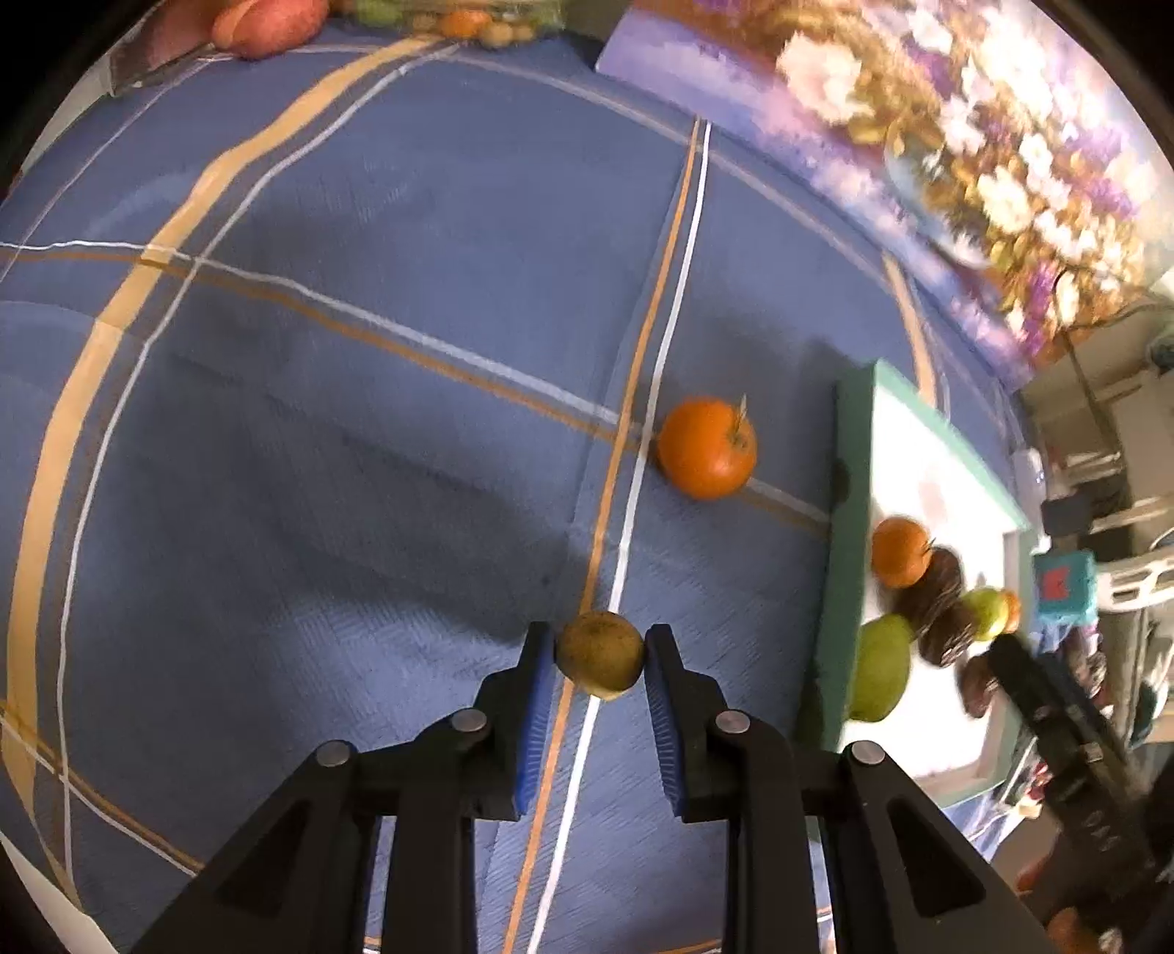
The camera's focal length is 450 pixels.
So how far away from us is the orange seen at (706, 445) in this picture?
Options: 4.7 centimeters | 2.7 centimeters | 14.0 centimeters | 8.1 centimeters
14.0 centimeters
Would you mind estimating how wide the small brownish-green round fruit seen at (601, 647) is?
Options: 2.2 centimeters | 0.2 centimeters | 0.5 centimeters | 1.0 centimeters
2.2 centimeters
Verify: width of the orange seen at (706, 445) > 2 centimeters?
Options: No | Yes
Yes
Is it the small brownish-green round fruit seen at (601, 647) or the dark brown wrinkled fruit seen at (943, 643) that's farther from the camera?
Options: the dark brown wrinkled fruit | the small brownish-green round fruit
the dark brown wrinkled fruit
